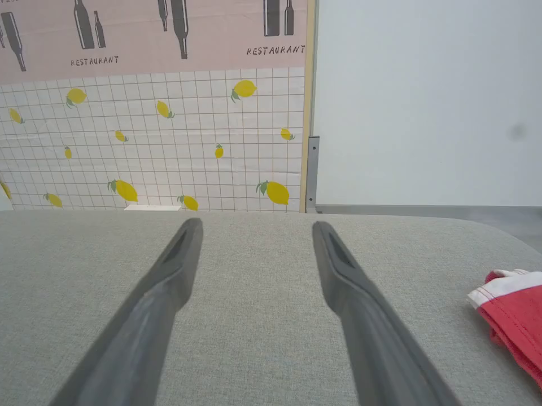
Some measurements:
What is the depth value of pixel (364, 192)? 111.1 centimetres.
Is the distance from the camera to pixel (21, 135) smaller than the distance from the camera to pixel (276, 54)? No.
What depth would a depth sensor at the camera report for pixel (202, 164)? 97.0 centimetres.
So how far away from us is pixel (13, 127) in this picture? 95.0 centimetres.
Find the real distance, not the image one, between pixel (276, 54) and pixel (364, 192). 59.7 centimetres.
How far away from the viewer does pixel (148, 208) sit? 105.5 centimetres.
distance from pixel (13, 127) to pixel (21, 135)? 3.7 centimetres.
